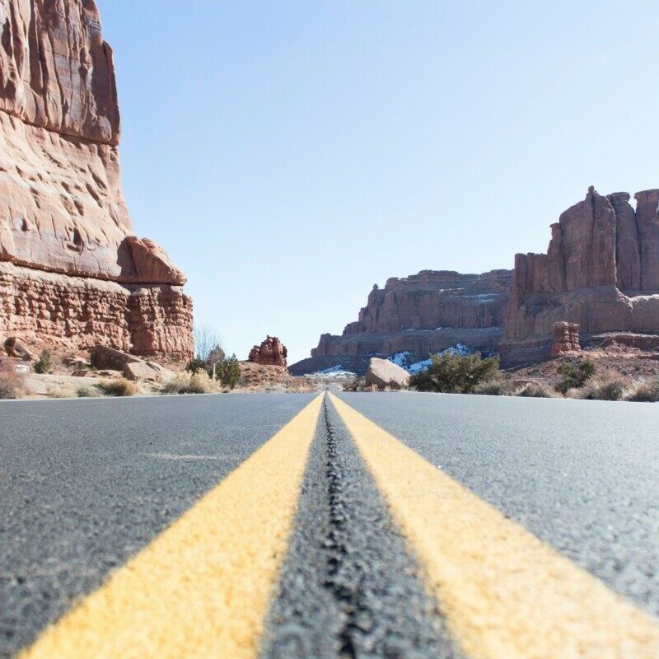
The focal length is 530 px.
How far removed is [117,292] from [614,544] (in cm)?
2934

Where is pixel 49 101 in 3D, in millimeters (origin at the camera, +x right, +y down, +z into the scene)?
(-15559, -12672, 29297)

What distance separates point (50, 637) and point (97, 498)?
96 cm

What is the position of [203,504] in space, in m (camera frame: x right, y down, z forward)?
(-0.37, 0.51, 1.53)

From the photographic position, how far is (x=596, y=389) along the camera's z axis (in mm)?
13992

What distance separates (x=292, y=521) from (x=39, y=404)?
8.68m

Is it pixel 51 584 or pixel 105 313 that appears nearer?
pixel 51 584

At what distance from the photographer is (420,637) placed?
2.39ft

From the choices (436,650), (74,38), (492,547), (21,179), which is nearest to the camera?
(436,650)

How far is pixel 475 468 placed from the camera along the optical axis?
2225 millimetres

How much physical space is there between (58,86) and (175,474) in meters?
34.7

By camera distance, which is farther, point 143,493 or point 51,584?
point 143,493

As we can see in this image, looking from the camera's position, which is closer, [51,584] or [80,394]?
[51,584]

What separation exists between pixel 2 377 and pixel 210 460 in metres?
11.6

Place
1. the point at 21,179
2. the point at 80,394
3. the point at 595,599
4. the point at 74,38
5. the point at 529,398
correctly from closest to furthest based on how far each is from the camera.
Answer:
the point at 595,599 → the point at 529,398 → the point at 80,394 → the point at 21,179 → the point at 74,38

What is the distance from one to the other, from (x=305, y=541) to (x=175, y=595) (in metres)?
0.35

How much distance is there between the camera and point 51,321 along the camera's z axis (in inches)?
968

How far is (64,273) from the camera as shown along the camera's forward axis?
25953mm

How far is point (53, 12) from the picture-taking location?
31.1 m

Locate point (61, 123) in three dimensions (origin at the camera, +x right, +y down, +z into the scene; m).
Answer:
(-15.10, -11.62, 29.66)

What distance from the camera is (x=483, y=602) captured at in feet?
2.73

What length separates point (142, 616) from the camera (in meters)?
0.80

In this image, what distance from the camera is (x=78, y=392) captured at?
45.4ft
